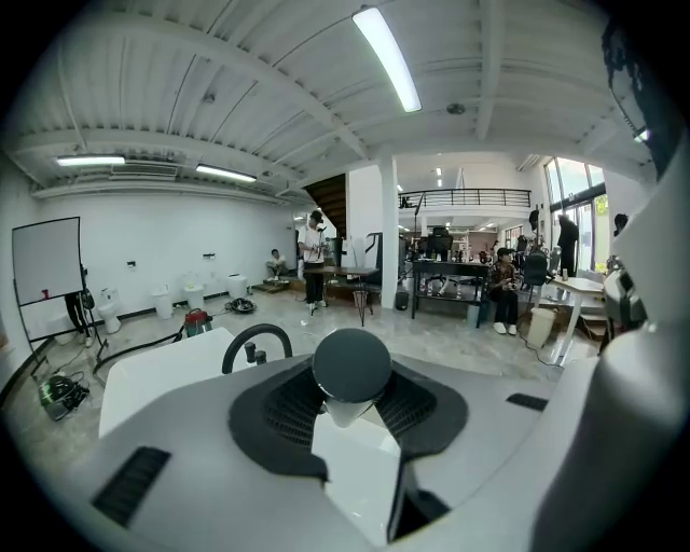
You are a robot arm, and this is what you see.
is pixel column 345, row 145 behind the faucet at column 250, row 352 depth-wise
yep
What is the true 3D distance from pixel column 343, row 205 to the faucet at column 250, row 352? Reply in plain English.
The estimated distance from the faucet at column 250, row 352 to pixel column 343, row 205 is 4.32 metres.
For the log: distance between pixel column 265, row 230 and pixel column 341, row 265? Reply in plain English.
Measured point to point, pixel column 265, row 230 and pixel column 341, row 265 are 2.55 metres apart.
How far back from the lens is pixel column 341, row 265? Reply in plain English.
The z-distance from the camera to pixel column 341, row 265 is 4.58 metres.
In this picture, how far from the camera is pixel column 265, row 230? Reply in plain English.
The distance from the camera to pixel column 265, row 230 comes out to 4.58 metres.
